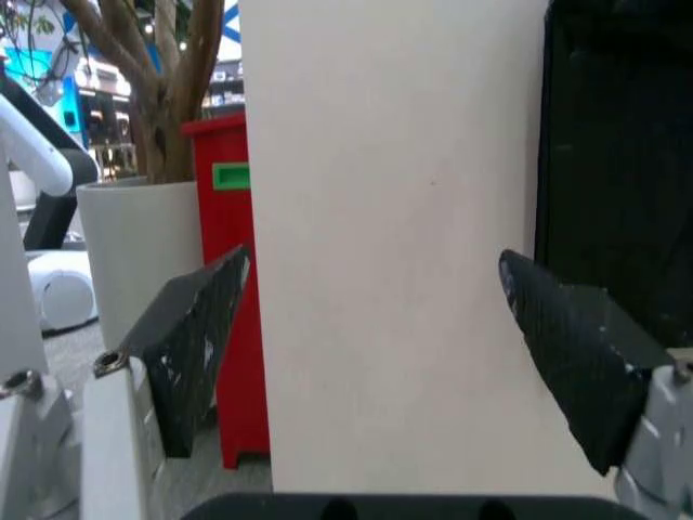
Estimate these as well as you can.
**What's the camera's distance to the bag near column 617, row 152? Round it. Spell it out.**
Forty-two centimetres

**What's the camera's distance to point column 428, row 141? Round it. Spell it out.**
Forty-nine centimetres

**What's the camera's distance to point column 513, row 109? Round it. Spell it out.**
Forty-seven centimetres

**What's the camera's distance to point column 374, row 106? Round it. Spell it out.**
Fifty centimetres

